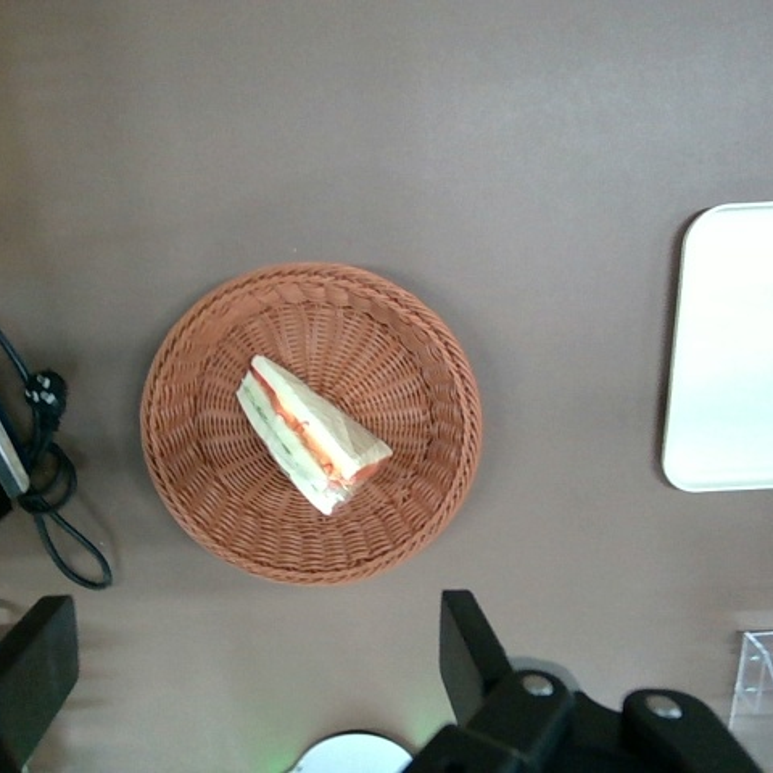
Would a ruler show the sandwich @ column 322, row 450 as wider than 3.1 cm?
Yep
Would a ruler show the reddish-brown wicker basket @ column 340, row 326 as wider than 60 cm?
Nope
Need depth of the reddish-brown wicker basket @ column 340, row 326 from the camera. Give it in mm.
549 mm
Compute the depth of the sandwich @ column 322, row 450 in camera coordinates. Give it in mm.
482 mm
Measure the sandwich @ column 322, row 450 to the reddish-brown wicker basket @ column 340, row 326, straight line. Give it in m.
0.124 m
